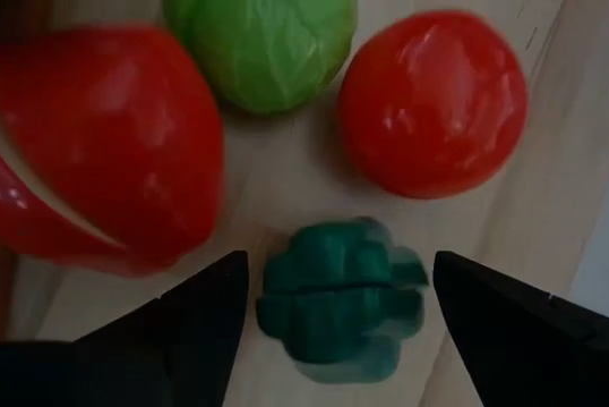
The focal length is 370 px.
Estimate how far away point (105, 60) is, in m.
0.072
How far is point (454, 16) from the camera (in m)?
0.097
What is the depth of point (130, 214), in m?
0.080
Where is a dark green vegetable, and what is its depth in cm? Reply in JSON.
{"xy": [341, 297], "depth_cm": 9.1}
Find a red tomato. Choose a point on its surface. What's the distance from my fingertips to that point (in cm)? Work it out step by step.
Where the fingertips would meet: pixel (343, 272), depth ≈ 11.0 cm
Red tomato: pixel (434, 102), depth ≈ 9.4 cm
Ahead = object depth - fingertip depth = 9.4 - 11.0 = -1.6 cm
Right of the fingertips ≈ 2.2 cm
Down from the fingertips ≈ -4.6 cm
Distance = √(ahead² + right² + down²) = √((-1.6)² + 2.2² + (-4.6)²) = 5.3 cm
